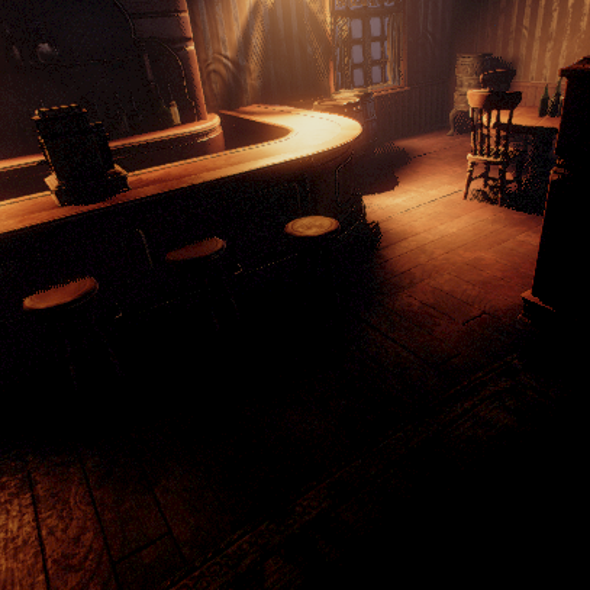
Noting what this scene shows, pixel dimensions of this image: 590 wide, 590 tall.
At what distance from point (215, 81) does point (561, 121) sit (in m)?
4.80

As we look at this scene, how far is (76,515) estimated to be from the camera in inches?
91.8

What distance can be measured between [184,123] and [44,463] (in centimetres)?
434

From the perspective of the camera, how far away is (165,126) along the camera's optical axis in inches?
218

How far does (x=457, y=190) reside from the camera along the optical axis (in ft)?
18.1

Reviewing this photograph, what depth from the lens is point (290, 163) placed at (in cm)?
380

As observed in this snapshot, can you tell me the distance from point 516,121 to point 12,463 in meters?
5.54

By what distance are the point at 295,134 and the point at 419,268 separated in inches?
73.6

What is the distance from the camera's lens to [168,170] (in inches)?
153

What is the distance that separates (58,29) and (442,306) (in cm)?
491

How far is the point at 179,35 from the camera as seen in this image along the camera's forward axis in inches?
209

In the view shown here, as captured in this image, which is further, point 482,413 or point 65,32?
point 65,32

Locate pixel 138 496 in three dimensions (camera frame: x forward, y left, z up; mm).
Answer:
(2377, 752, -978)

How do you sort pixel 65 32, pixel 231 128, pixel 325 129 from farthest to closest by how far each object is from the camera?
pixel 231 128 > pixel 65 32 > pixel 325 129

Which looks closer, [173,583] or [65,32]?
[173,583]

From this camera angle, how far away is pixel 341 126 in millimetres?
4718

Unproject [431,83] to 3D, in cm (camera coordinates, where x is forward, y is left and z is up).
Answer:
(803, -249, 383)

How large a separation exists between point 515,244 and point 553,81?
4162mm

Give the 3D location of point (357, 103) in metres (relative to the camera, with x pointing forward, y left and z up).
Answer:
(5.77, -0.83, 2.46)

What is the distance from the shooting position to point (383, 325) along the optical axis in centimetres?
336

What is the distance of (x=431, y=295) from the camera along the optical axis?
3.63 meters

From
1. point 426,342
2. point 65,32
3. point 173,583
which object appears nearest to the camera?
point 173,583
